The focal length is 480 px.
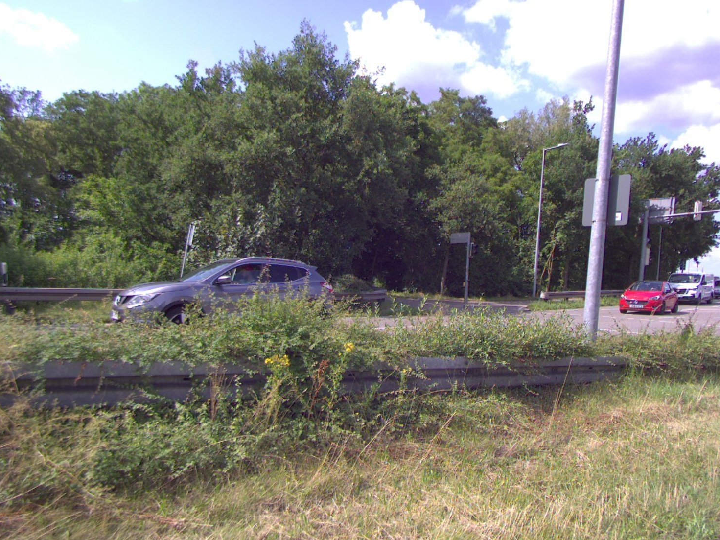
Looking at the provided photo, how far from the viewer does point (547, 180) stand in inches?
1191

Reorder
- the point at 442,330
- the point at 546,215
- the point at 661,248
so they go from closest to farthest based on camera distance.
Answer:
the point at 442,330 → the point at 546,215 → the point at 661,248

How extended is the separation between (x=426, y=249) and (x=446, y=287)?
286cm

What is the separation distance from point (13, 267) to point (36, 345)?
12.9 meters

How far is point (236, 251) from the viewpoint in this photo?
53.3 feet

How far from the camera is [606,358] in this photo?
587cm

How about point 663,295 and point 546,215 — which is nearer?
point 663,295

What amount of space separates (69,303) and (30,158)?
79.2 feet

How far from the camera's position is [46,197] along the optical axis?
30.5 m

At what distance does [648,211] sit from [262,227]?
91.7 feet

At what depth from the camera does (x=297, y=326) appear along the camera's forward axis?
3748 millimetres

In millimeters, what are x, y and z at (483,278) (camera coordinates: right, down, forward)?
(7315, 465, 28339)

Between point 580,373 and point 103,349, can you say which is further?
point 580,373

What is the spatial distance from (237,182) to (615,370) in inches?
671

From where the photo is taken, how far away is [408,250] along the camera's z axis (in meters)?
27.6

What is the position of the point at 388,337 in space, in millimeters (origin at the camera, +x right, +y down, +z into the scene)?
(258, 592, 4374)

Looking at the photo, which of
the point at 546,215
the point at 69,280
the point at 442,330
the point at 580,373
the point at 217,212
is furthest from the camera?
the point at 546,215

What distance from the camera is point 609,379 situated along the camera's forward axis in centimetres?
577

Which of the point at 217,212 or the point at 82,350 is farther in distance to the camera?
the point at 217,212

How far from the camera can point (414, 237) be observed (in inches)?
1072

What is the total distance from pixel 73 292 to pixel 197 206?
7944 mm

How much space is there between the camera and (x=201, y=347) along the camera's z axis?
11.2 ft

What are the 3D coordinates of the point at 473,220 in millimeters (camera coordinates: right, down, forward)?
(5929, -2473, 25142)
